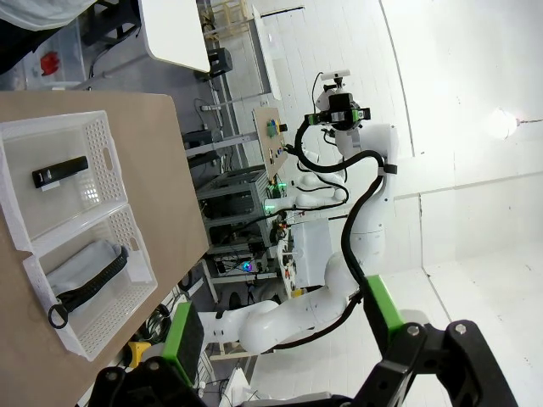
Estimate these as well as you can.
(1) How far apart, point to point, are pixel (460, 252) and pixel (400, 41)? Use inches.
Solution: They're about 108.0in apart.
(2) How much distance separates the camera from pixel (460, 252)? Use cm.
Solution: 347.0cm from the camera.
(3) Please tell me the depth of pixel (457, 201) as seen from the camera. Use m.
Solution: It's roughly 3.304m from the lens.
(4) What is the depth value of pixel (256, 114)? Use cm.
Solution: Depth: 223.2cm.
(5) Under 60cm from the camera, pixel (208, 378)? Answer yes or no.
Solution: no
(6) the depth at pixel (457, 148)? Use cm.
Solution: Pixel (457, 148) sits about 311.8cm away.
